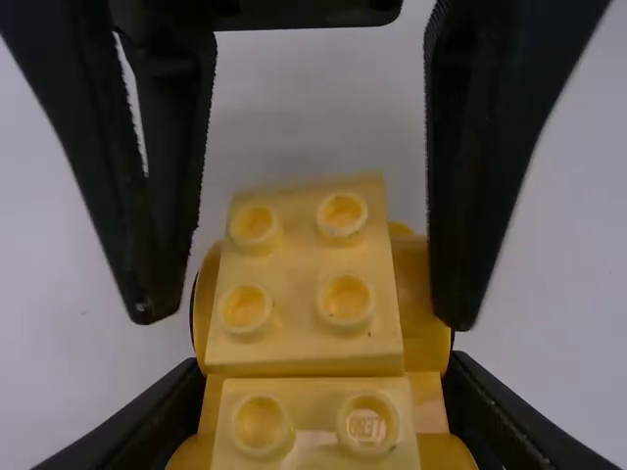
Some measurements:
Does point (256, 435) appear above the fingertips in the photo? No.
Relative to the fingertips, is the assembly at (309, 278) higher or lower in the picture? The assembly at (309, 278) is higher in the picture.
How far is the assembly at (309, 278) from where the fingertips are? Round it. Measured at the fingertips, my distance to the assembly at (309, 278) is 4 centimeters.
